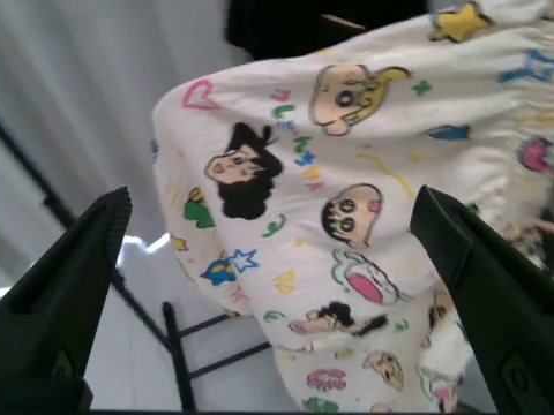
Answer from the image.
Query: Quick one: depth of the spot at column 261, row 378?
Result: 1.089 metres.
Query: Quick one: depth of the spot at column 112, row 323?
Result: 1.232 metres.
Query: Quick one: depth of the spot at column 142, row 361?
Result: 1.142 metres.
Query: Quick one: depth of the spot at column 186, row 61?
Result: 0.988 metres.
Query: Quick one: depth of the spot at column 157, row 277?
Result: 1.334 metres.
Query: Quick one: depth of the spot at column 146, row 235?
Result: 1.403 metres.
